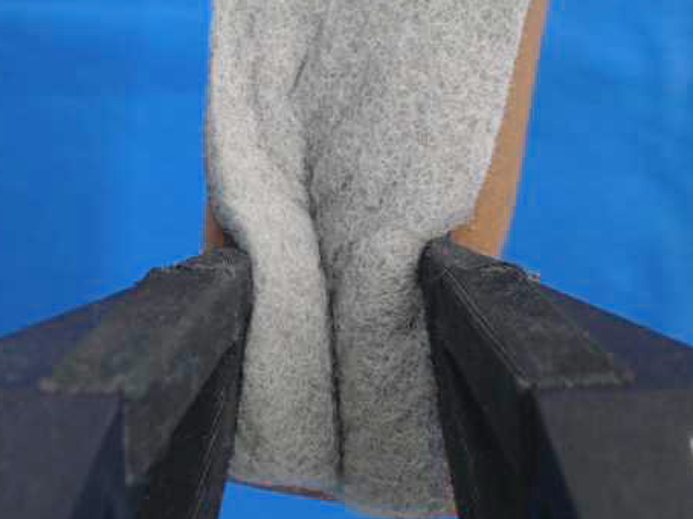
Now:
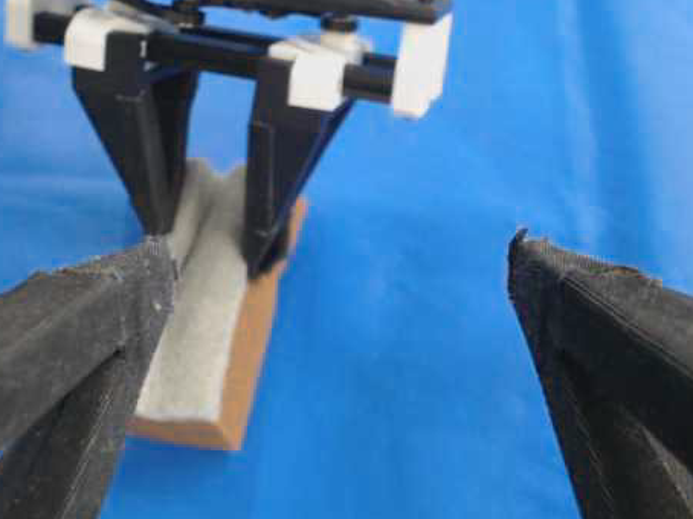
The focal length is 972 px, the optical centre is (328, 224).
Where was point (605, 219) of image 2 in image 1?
out of view
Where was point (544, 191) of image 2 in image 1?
[624, 18]
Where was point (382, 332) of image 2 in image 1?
hidden
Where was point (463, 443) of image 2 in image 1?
hidden
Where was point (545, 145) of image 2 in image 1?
out of view
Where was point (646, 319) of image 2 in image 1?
on the gripper
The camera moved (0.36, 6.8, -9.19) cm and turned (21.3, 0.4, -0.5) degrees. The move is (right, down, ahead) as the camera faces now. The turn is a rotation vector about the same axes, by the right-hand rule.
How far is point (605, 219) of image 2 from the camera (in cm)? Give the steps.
In image 1: out of view, so can't triangulate
Depth by eye ≈ 40.9 cm
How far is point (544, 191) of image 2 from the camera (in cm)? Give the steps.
In image 1: (624, 18)
Lens distortion: small
With the camera's turn undone = (624, 18) rotated by (-21.3, -0.4, 0.5) degrees = (614, 386)
Disparity in y = 386 - 191 = 195 px
Pixels from centre = 386 - 224 = 162 px
Depth = (focal length × move down - pixels from centre × move ahead) / disparity = (972 × 6.8 - 162 × (-9.19)) / 195 = (6609.6 - (-1488.78)) / 195 = 8098.38 / 195 = 41.5 cm
